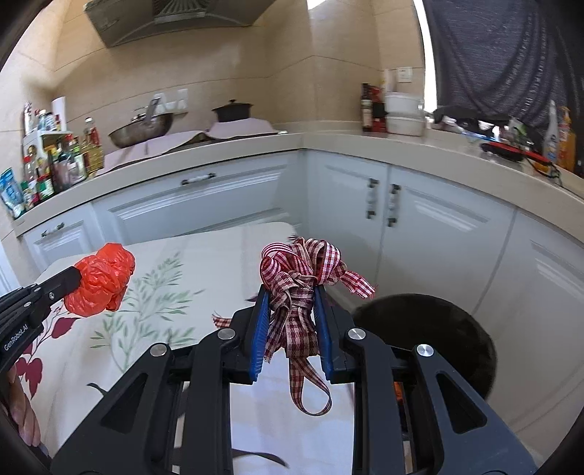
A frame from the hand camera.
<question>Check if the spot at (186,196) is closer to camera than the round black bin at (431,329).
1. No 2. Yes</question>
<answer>1.</answer>
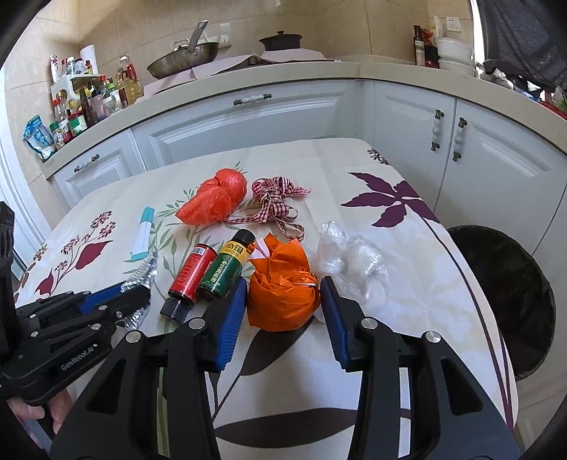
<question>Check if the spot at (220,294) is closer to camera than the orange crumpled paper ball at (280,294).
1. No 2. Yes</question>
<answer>1.</answer>
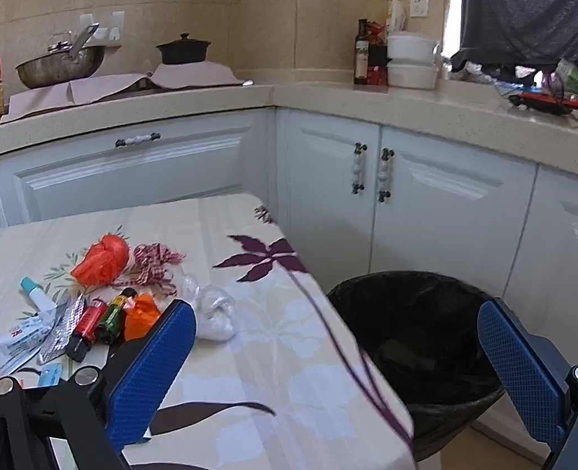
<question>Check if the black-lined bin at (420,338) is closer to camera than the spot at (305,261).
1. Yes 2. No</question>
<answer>1.</answer>
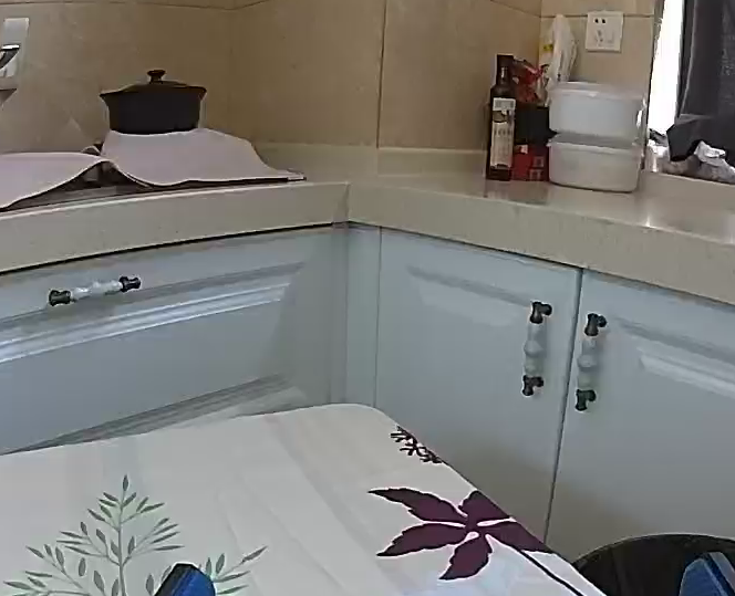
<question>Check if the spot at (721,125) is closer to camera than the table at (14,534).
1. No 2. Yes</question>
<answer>1.</answer>
